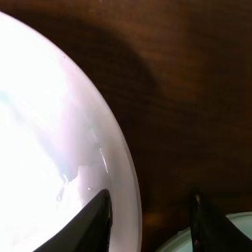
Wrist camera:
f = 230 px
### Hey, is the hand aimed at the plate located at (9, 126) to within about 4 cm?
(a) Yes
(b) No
b

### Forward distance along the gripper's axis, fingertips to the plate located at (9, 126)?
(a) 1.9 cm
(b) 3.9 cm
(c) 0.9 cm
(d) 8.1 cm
b

